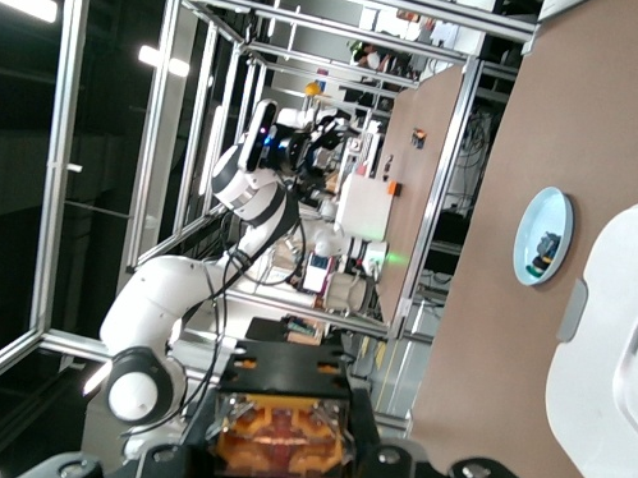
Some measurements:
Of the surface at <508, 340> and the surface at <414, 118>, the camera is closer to the surface at <508, 340>.
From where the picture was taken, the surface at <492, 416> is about 949 millimeters away.
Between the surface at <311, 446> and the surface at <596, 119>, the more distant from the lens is the surface at <596, 119>.
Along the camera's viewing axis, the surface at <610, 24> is 871 millimeters out.
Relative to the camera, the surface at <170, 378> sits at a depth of 706 millimeters.
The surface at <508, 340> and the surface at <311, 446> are 934 millimeters apart.
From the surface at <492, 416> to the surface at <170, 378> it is 616 millimeters.
